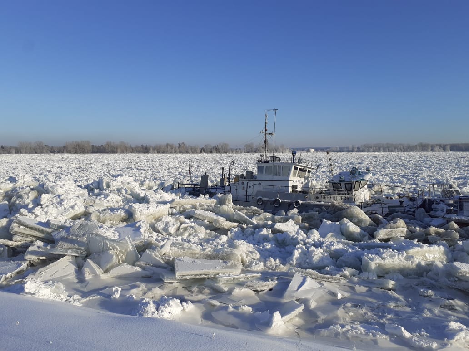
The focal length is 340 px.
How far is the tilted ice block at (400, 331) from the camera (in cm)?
437.9
